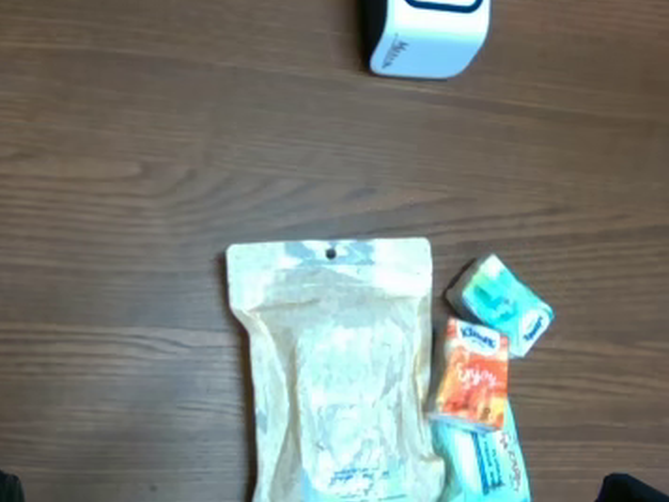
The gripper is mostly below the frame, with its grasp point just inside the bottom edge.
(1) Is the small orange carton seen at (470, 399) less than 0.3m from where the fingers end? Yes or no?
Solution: No
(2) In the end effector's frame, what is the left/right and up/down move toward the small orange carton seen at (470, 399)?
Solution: Right by 0.122m / down by 0.195m
